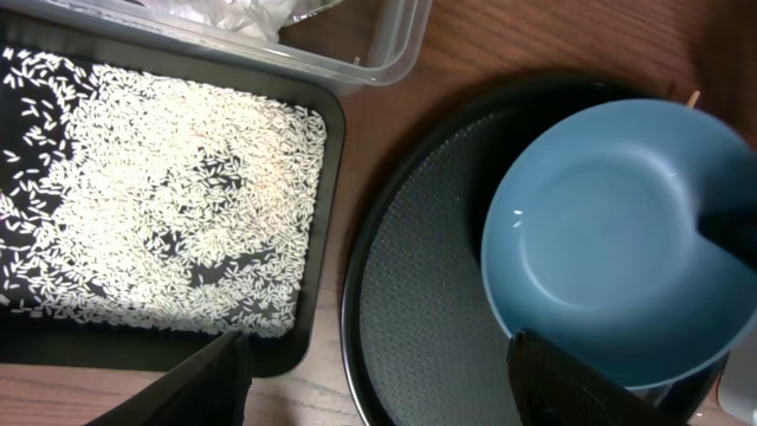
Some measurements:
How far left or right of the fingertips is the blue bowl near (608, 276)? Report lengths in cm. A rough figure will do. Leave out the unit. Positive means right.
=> 19
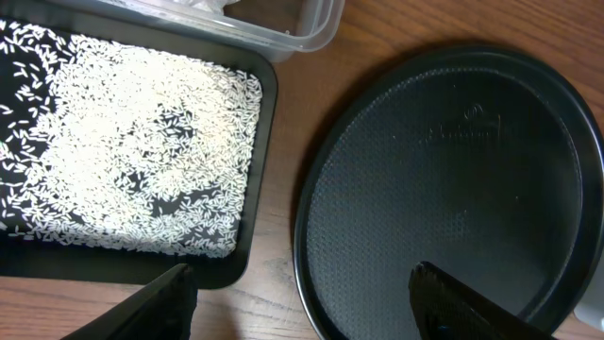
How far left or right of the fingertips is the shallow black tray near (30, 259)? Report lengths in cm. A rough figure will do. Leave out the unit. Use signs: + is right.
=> -21
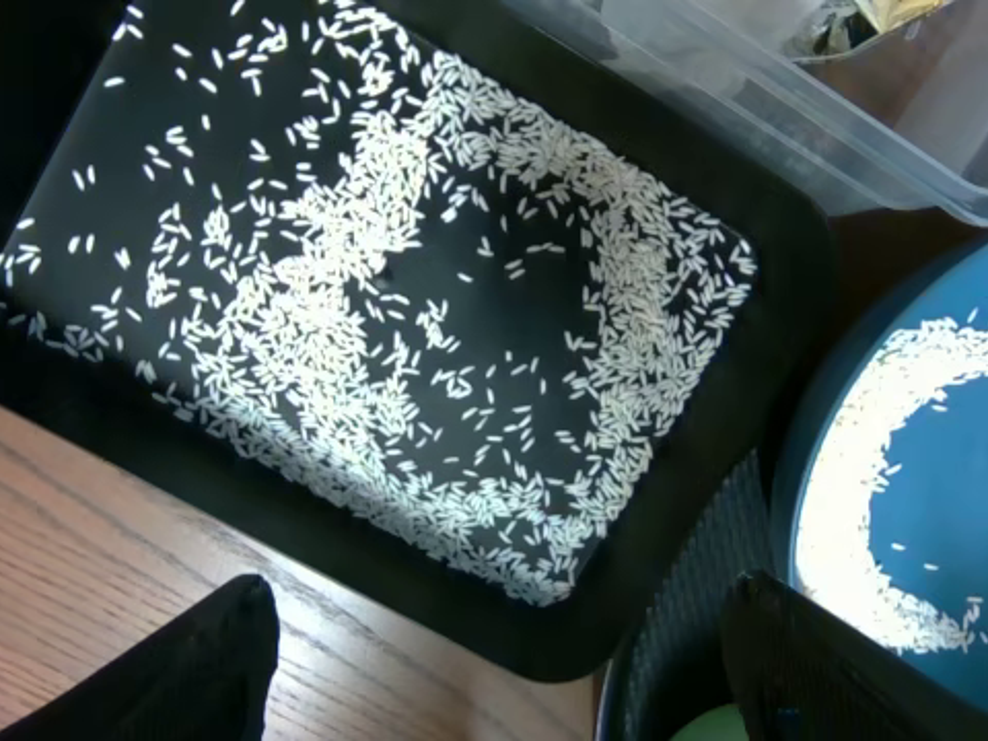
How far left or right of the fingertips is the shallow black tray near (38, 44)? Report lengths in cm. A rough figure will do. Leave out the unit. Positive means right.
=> -15
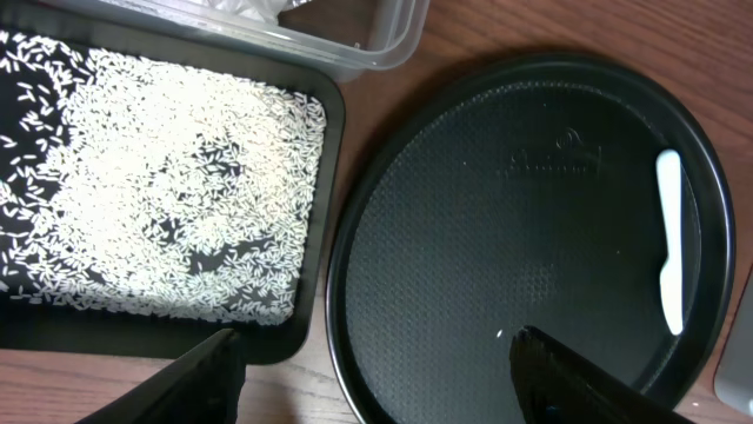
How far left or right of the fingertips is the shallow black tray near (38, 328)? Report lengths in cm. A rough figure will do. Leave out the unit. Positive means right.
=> -21
